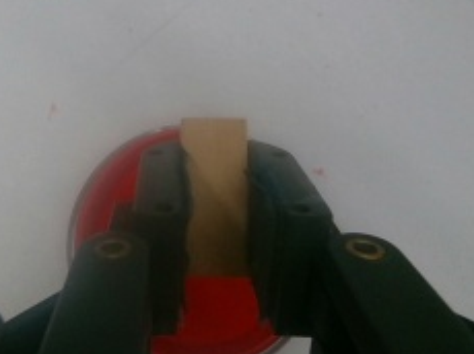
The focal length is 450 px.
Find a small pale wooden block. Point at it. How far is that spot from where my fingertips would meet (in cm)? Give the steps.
Where the fingertips would meet: at (211, 200), depth ≈ 11.2 cm
Small pale wooden block: at (211, 136), depth ≈ 10.4 cm
Forward = object depth - fingertip depth = 10.4 - 11.2 = -0.8 cm
Right of the fingertips ≈ -0.1 cm
Down from the fingertips ≈ -1.5 cm
Total distance = sqrt(forward^2 + right^2 + down^2) = sqrt((-0.8)^2 + (-0.1)^2 + (-1.5)^2) = 1.7 cm
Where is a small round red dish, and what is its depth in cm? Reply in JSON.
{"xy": [223, 338], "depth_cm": 13.1}
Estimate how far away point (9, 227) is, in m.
0.15
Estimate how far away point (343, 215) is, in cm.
16.0
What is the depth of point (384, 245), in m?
0.07
